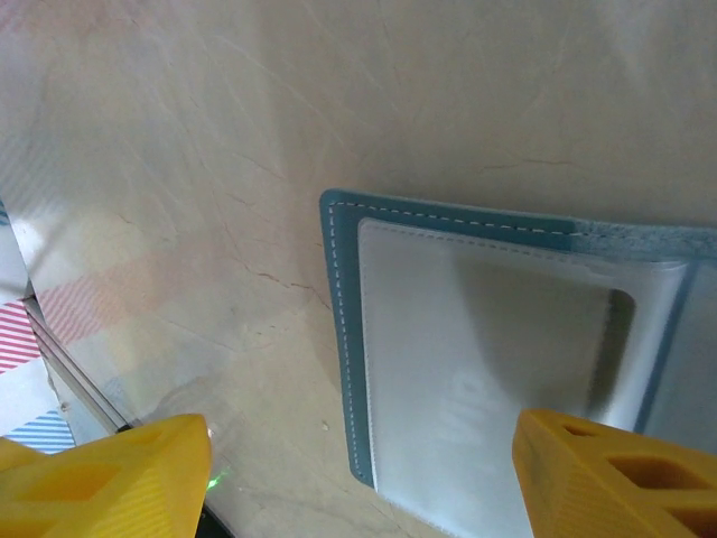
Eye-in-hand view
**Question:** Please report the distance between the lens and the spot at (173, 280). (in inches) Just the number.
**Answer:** 8.4

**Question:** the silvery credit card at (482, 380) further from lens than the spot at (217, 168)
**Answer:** Nope

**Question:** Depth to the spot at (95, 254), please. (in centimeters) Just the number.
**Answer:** 27.3

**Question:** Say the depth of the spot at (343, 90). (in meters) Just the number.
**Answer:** 0.110

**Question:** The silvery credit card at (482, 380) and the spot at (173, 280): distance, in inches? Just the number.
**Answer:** 6.4

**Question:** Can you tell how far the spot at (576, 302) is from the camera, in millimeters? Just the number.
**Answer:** 81

